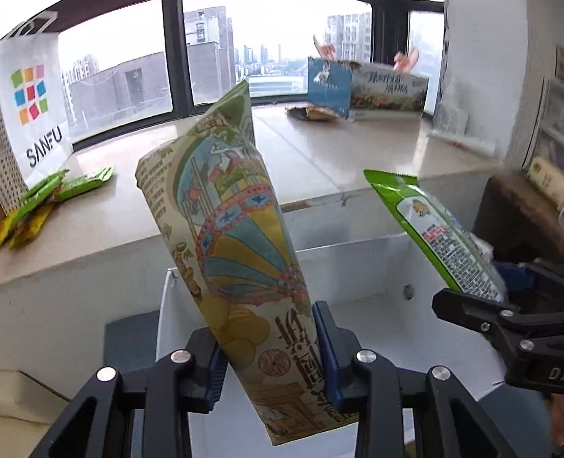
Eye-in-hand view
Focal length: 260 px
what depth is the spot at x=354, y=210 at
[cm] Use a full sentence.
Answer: Seen from the camera, the spot at x=354, y=210 lies at a depth of 35.7 cm.
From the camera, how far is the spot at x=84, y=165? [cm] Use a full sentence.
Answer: The spot at x=84, y=165 sits 45.8 cm from the camera.
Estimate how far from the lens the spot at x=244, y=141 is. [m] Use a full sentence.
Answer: Seen from the camera, the spot at x=244, y=141 lies at a depth of 0.094 m.
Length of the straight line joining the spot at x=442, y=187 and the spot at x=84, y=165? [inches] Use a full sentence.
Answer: The straight-line distance between the spot at x=442, y=187 and the spot at x=84, y=165 is 30.3 in.
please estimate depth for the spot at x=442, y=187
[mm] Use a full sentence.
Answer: In this image, the depth of the spot at x=442, y=187 is roughly 414 mm.
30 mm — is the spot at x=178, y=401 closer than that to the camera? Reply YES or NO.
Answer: NO.
